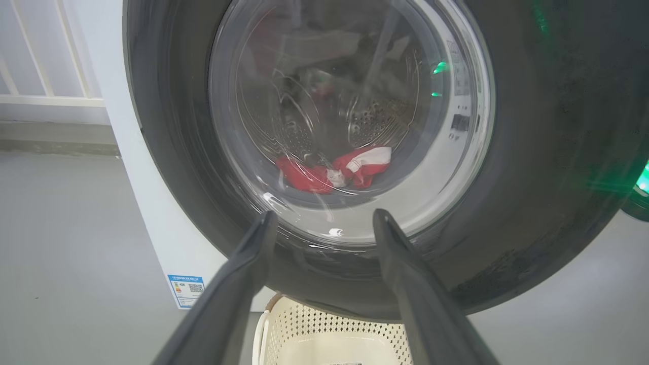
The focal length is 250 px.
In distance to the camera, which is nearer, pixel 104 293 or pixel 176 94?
pixel 176 94

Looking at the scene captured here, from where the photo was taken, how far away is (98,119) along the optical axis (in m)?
1.105

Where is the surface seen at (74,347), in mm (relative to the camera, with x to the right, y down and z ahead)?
(-503, 345, 459)

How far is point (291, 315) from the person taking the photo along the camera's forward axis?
47.4 cm

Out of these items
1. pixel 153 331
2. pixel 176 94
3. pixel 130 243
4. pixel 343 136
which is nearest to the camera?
pixel 176 94

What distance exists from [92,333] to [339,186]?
60.6cm

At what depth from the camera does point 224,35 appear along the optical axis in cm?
28.5

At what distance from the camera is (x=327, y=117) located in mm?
380

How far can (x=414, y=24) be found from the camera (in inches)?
10.92

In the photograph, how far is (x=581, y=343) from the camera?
514 millimetres

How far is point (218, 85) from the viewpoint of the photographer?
0.317 m

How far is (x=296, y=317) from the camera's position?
484 millimetres

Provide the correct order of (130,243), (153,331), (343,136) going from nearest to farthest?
(343,136) → (153,331) → (130,243)

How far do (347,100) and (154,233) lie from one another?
391 mm

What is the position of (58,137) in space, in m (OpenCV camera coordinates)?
(-1.177, -0.175, 1.031)

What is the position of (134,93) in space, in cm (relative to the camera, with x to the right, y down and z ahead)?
(-20.8, -9.2, 26.4)

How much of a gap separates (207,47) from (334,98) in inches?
6.92

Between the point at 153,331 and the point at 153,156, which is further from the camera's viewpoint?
the point at 153,331

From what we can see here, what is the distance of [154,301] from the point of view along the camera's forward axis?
55.9 cm

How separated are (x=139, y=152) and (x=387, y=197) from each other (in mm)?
369

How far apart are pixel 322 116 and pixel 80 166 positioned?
4.131ft

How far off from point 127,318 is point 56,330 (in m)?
0.143

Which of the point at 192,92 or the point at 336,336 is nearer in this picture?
the point at 192,92
